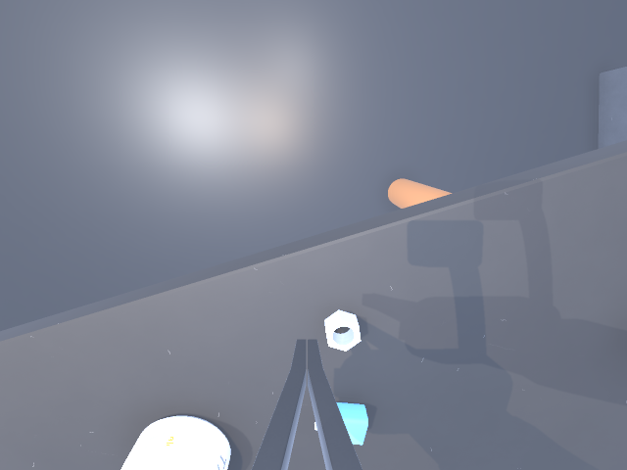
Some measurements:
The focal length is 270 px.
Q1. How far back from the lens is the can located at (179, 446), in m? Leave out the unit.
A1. 0.219

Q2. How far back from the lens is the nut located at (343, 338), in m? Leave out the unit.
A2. 0.220

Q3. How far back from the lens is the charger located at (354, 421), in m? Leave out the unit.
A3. 0.231

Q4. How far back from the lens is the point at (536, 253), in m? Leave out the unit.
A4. 0.209

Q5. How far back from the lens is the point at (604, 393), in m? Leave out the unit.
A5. 0.255

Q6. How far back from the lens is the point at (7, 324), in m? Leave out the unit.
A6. 1.016

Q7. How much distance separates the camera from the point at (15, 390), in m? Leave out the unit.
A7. 0.232

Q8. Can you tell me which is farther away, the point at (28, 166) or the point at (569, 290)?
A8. point at (28, 166)

